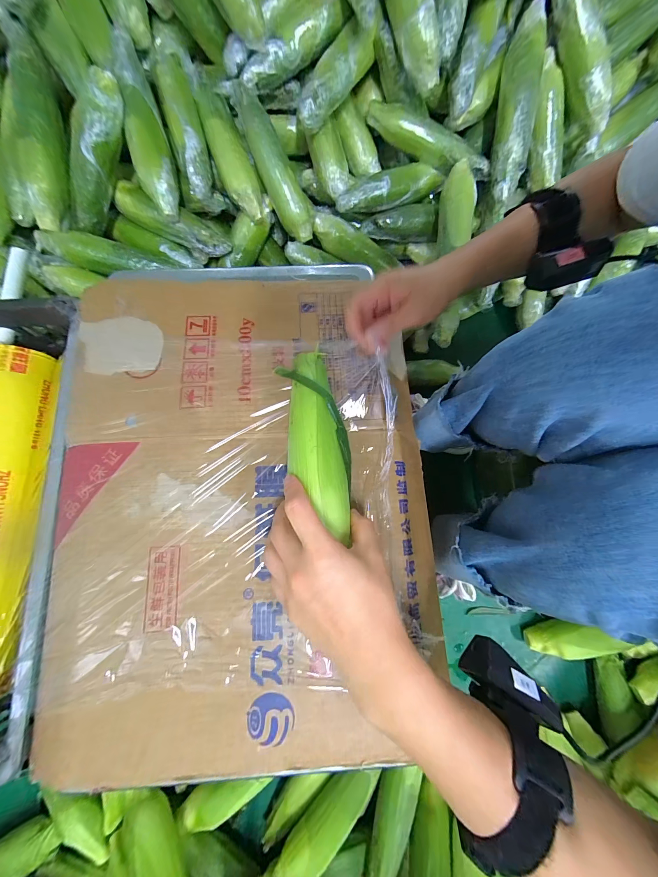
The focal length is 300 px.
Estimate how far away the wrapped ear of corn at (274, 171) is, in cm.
47.1
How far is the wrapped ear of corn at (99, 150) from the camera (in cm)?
42.9
